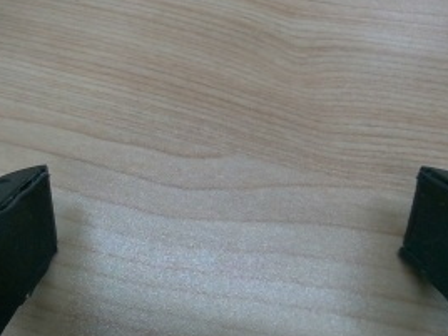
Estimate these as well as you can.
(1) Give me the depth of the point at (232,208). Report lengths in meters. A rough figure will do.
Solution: 0.10m
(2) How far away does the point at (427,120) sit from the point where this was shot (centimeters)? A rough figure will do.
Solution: 12cm
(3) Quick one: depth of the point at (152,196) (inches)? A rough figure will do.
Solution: 4in
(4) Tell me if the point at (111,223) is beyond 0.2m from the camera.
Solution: no
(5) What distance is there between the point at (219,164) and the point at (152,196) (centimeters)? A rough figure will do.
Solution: 2cm
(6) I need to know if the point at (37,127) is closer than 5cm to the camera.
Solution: no
